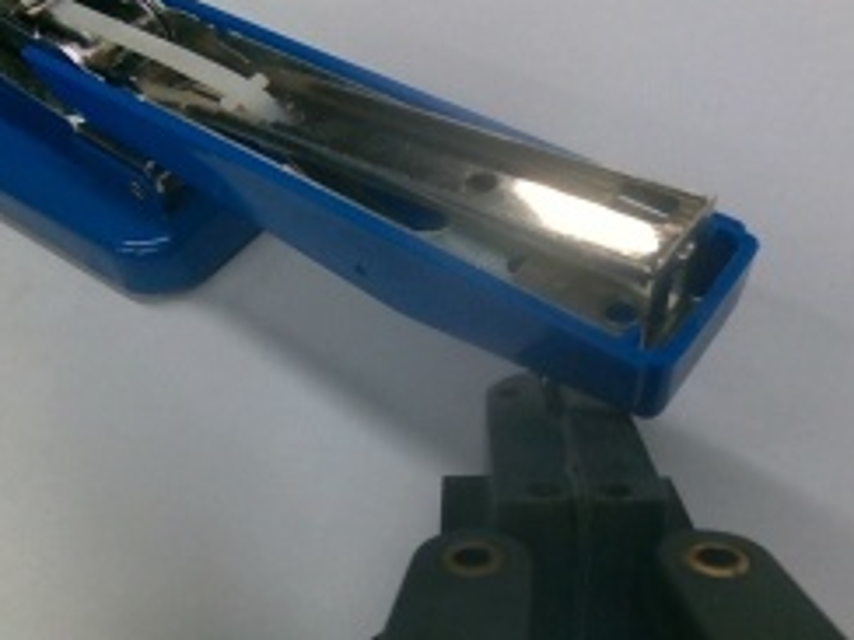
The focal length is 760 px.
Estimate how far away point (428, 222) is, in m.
0.095
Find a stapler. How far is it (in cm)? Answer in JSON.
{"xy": [152, 131], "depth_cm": 11.1}
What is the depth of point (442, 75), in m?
0.165
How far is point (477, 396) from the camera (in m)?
0.122
